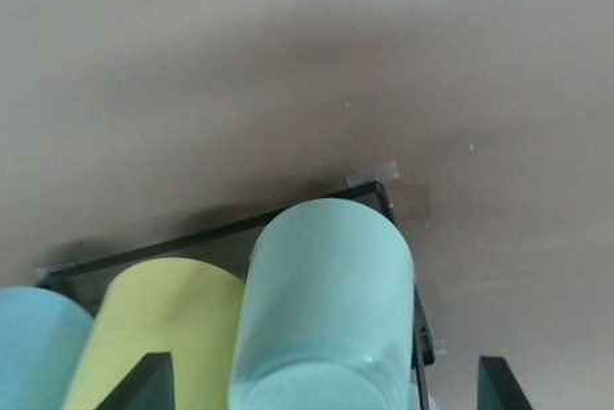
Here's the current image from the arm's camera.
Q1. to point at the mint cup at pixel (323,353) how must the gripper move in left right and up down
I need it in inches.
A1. 0.1 to the left / 0.3 up

